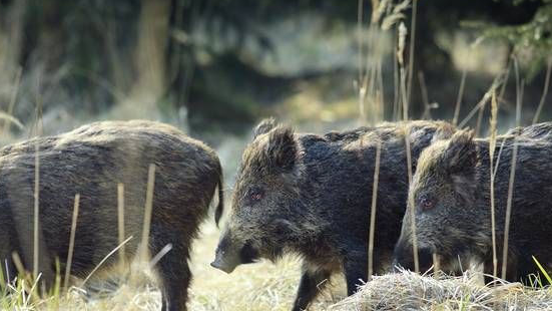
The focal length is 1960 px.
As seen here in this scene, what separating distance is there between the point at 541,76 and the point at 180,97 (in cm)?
410

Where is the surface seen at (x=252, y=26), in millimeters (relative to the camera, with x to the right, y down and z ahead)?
(-301, -1681, 25619)

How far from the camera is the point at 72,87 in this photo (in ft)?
69.4

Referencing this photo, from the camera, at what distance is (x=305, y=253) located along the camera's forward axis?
424 inches

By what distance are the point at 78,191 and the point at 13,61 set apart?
999 cm

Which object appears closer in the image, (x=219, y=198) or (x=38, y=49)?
(x=219, y=198)

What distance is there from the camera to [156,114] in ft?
63.1

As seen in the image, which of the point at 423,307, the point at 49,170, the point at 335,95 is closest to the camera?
the point at 423,307

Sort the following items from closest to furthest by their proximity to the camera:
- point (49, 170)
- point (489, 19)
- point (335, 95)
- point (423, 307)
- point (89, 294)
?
point (423, 307) < point (49, 170) < point (89, 294) < point (489, 19) < point (335, 95)

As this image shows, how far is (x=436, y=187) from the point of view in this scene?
402 inches

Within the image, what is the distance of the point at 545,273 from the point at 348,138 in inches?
80.3

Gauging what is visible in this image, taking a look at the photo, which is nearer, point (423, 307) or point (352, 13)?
point (423, 307)

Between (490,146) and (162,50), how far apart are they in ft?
42.4

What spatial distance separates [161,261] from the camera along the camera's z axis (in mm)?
10351

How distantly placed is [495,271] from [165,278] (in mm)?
1893

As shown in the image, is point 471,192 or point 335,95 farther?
point 335,95

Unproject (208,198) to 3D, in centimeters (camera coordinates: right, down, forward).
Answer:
(-36, 23, 1064)

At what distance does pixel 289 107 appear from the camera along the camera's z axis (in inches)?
975

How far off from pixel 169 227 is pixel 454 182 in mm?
1517

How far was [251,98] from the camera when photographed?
24380mm

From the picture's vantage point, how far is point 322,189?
10.7m

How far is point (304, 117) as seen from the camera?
23282 millimetres

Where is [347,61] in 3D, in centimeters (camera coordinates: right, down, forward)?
(105, -138, 2888)
